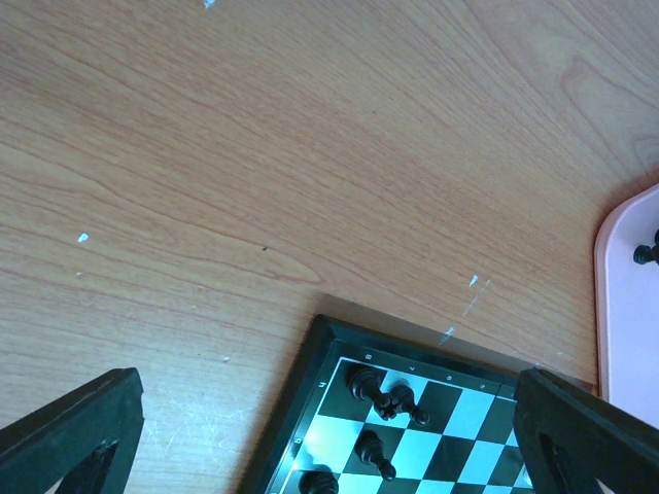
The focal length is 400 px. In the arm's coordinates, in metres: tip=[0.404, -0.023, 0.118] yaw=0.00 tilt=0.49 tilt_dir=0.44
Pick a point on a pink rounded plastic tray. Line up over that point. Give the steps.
Pink rounded plastic tray: pixel (628, 285)
Where the gripper would land: (230, 277)
Gap right in the picture ≈ 0.318 m
Gap up in the picture ≈ -0.048 m
Picture right, in the arm's axes = (cos(yaw), sin(yaw)) = (cos(0.00), sin(0.00)) = (1.000, 0.000)
Picture up, in the arm's axes = (-sin(yaw), cos(yaw)) = (0.000, 1.000)
Move = gap right * picture right + gap up * picture up = 0.318 * (1.000, 0.000) + (-0.048) * (0.000, 1.000) = (0.318, -0.048) m
Target = tip + move = (0.404, -0.023) + (0.318, -0.048) = (0.722, -0.071) m
Distance to move = sqrt(0.318^2 + (-0.048)^2) = 0.322 m
Lined up before the move (within 0.02 m)? 0.322 >= 0.02, so no
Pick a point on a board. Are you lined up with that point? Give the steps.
Board: pixel (465, 452)
Where the gripper would land: (230, 277)
Gap right in the picture ≈ 0.143 m
Gap up in the picture ≈ -0.135 m
Picture right, in the arm's axes = (cos(yaw), sin(yaw)) = (cos(0.00), sin(0.00)) = (1.000, 0.000)
Picture up, in the arm's axes = (-sin(yaw), cos(yaw)) = (0.000, 1.000)
Move = gap right * picture right + gap up * picture up = 0.143 * (1.000, 0.000) + (-0.135) * (0.000, 1.000) = (0.143, -0.135) m
Target = tip + move = (0.404, -0.023) + (0.143, -0.135) = (0.547, -0.158) m
Distance to move = sqrt(0.143^2 + (-0.135)^2) = 0.197 m
Lined up (within 0.02 m)? 0.197 >= 0.02, so no
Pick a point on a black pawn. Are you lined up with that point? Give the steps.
Black pawn: pixel (369, 445)
Where the gripper would land: (230, 277)
Gap right in the picture ≈ 0.066 m
Gap up in the picture ≈ -0.100 m
Picture right, in the arm's axes = (cos(yaw), sin(yaw)) = (cos(0.00), sin(0.00)) = (1.000, 0.000)
Picture up, in the arm's axes = (-sin(yaw), cos(yaw)) = (0.000, 1.000)
Move = gap right * picture right + gap up * picture up = 0.066 * (1.000, 0.000) + (-0.100) * (0.000, 1.000) = (0.066, -0.100) m
Target = tip + move = (0.404, -0.023) + (0.066, -0.100) = (0.470, -0.123) m
Distance to move = sqrt(0.066^2 + (-0.100)^2) = 0.120 m
Lined up (within 0.02 m)? 0.120 >= 0.02, so no
